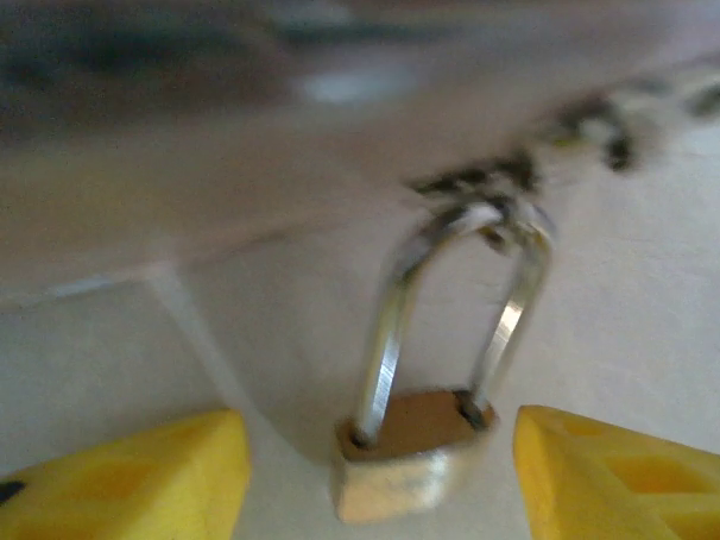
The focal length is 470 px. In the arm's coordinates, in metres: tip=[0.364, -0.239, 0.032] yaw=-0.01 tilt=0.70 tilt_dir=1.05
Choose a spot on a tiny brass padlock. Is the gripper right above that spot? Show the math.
Tiny brass padlock: pixel (408, 450)
Spot straight below the gripper: (377, 432)
Gap right in the image: about -0.001 m
Gap up in the image: about 0.000 m
Image right, in the arm's axes = (cos(yaw), sin(yaw)) = (cos(-0.01), sin(-0.01)) = (1.000, -0.010)
Image up, in the arm's axes = (-sin(yaw), cos(yaw)) = (0.010, 1.000)
Move = gap right * image right + gap up * image up = -0.001 * (1.000, -0.010) + 0.000 * (0.010, 1.000) = (-0.001, 0.000) m
Goal = tip + move = (0.364, -0.239) + (-0.001, 0.000) = (0.363, -0.239) m
Length of the move = sqrt((-0.001)^2 + 0.000^2) = 0.001 m
Lined up (within 0.02 m)? 0.001 < 0.02, so yes
